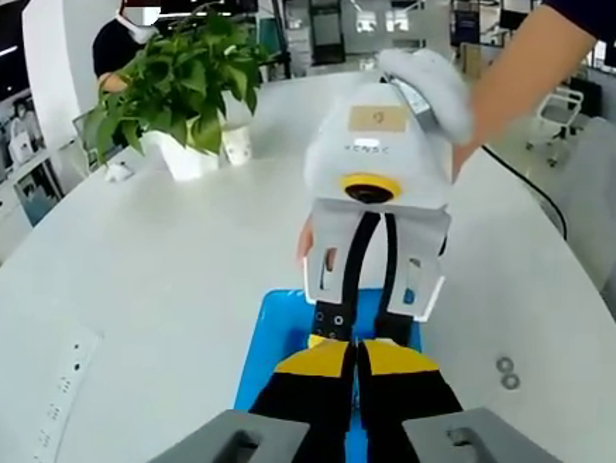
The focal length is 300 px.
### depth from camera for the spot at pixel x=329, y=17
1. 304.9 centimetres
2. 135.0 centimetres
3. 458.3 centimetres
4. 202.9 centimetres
3. 458.3 centimetres

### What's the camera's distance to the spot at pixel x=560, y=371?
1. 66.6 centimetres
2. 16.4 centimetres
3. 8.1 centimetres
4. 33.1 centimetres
2. 16.4 centimetres

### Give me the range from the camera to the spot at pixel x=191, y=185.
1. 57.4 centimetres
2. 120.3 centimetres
1. 57.4 centimetres

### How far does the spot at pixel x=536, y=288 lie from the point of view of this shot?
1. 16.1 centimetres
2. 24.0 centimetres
2. 24.0 centimetres

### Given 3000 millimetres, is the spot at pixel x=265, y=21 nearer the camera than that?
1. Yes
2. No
1. Yes

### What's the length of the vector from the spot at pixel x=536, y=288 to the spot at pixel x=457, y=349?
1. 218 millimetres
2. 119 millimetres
2. 119 millimetres

